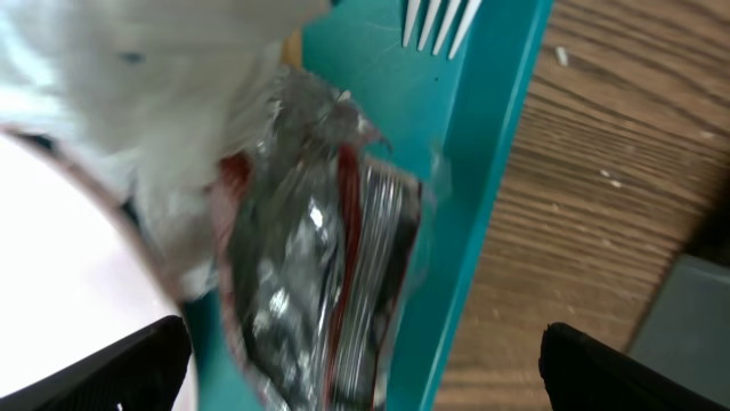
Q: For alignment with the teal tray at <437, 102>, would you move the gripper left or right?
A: Hmm, right.
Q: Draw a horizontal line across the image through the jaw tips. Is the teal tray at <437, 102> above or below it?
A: The teal tray at <437, 102> appears above the jaw tips in the image.
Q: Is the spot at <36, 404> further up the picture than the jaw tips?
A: No.
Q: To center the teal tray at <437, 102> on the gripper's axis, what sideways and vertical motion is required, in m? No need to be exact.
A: Shift 0.02 m to the right and 0.05 m up.
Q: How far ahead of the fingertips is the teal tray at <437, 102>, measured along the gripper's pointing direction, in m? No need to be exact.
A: The teal tray at <437, 102> is 0.06 m ahead.
